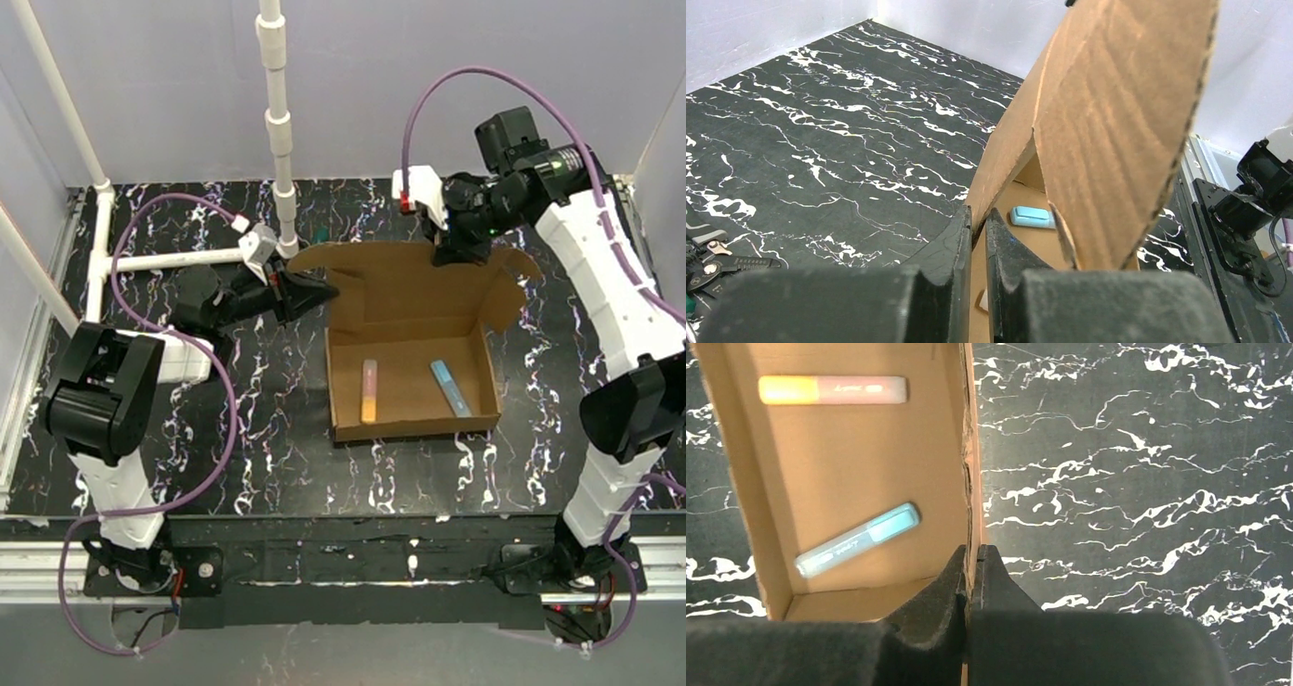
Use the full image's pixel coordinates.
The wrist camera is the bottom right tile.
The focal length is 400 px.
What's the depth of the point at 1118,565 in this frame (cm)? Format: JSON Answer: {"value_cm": 43.9}
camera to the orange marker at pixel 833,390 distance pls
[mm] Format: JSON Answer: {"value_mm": 337}
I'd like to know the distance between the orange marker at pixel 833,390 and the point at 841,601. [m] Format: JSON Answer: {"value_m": 0.187}
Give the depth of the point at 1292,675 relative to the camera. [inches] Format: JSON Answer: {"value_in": 20.2}
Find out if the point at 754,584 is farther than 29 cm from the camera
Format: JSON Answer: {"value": true}
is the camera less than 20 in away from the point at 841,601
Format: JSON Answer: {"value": true}
